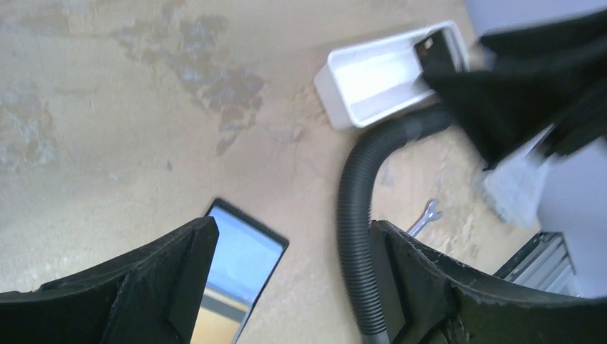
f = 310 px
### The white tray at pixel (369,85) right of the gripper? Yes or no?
Yes

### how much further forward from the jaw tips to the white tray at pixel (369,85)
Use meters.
~0.333 meters

